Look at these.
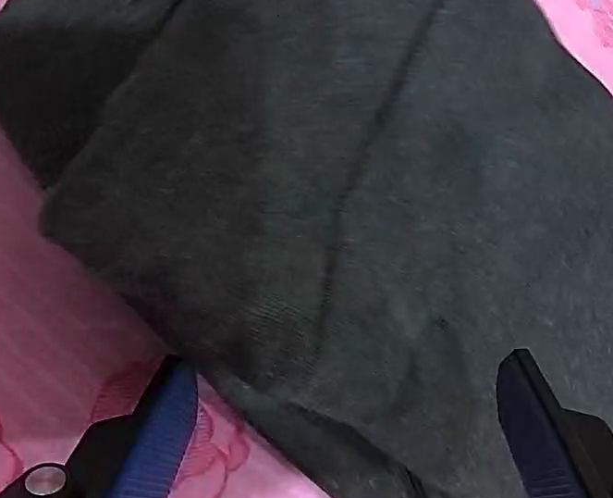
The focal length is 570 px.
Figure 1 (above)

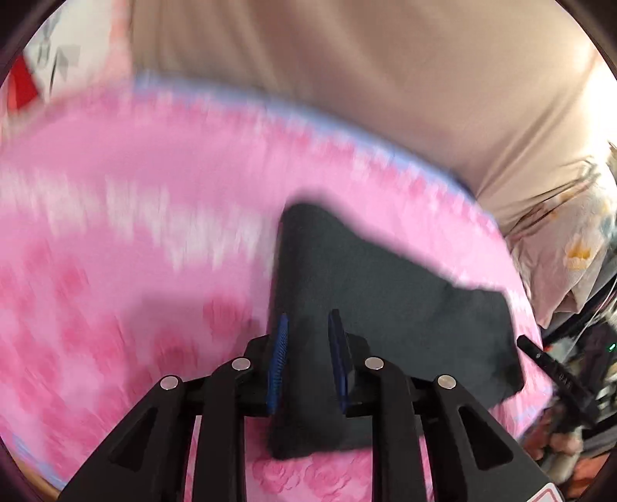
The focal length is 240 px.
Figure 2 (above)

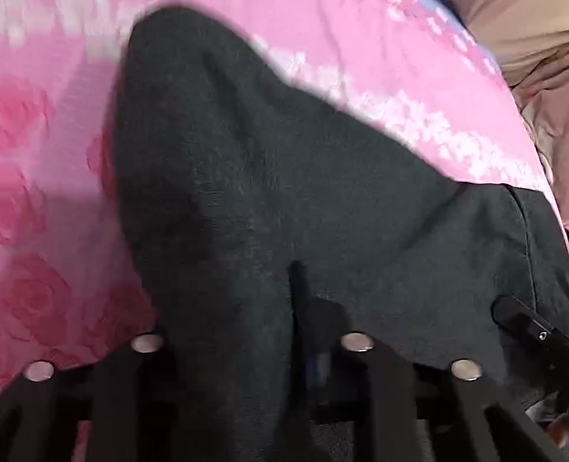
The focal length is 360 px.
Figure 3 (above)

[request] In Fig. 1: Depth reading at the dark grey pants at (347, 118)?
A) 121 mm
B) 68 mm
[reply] A)
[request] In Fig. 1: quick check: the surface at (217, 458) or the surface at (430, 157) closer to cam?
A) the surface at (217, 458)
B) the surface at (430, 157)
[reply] A)
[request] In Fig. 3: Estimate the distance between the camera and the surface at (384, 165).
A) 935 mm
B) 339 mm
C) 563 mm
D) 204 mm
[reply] D)
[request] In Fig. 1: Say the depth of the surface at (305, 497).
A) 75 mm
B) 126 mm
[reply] B)
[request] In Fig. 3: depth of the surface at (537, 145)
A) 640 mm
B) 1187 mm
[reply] A)
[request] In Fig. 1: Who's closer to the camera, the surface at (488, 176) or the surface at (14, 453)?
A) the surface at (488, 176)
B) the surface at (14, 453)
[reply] B)
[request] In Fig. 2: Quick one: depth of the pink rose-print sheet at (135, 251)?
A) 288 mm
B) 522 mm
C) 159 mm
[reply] C)
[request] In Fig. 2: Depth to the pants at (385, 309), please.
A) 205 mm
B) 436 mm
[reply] A)
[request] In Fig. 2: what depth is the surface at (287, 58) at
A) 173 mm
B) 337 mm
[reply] B)
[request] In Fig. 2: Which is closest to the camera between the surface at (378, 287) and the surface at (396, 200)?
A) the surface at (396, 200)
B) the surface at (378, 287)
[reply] B)
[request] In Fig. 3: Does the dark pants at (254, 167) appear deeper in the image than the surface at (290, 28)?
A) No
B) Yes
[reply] A)
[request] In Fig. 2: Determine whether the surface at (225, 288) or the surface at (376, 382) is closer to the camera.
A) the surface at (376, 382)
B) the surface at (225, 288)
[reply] A)
